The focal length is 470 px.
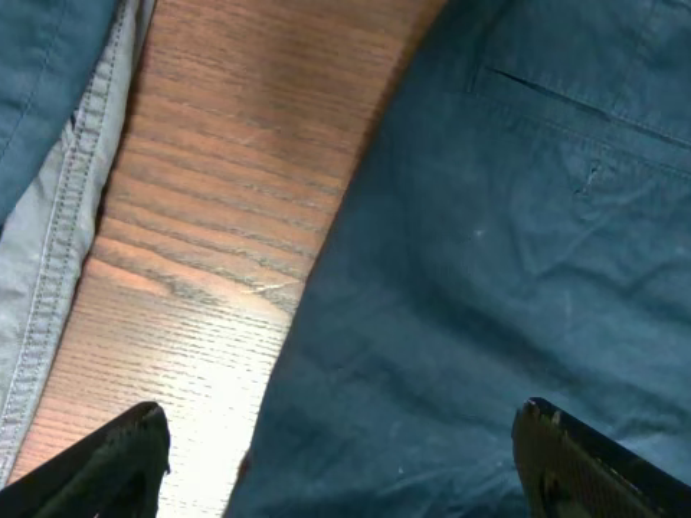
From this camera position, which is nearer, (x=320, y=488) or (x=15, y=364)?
(x=15, y=364)

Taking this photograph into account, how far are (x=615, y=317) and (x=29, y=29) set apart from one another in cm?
28.9

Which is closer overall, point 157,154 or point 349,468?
point 157,154

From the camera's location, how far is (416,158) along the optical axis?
0.737ft

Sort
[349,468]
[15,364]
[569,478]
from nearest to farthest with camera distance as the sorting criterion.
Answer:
1. [569,478]
2. [15,364]
3. [349,468]

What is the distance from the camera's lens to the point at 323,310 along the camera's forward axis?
9.15 inches

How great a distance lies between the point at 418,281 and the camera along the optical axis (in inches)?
9.18

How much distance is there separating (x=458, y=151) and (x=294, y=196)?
0.268 ft

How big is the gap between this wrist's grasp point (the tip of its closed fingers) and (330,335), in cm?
13.9

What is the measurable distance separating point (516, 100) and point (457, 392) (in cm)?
14.9

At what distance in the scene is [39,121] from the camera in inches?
7.18

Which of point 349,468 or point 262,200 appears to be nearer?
point 262,200

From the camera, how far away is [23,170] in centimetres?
18.8

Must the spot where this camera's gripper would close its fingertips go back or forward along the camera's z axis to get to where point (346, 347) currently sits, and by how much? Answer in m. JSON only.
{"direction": "forward", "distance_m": 0.141}

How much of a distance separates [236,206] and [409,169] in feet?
0.277

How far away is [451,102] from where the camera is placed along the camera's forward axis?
22.2 cm

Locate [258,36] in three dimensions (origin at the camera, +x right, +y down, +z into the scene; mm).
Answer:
(-40, -102, 213)

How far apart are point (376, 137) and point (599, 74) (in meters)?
0.113

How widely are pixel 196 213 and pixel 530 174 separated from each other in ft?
0.534

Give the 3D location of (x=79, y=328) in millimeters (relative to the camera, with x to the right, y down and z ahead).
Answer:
(-129, 34, 225)

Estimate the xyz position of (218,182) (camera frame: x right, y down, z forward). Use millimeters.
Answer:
(-60, -36, 220)

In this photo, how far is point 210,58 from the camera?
0.212 metres

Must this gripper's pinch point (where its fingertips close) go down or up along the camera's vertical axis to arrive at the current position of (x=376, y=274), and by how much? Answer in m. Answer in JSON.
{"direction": "up", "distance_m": 0.026}

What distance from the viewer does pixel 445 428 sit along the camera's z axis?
24.5cm

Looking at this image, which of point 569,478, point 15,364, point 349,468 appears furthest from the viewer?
point 349,468

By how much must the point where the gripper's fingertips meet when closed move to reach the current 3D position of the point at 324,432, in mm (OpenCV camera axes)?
(-9, 56, 146)

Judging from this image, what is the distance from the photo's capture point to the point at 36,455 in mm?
233
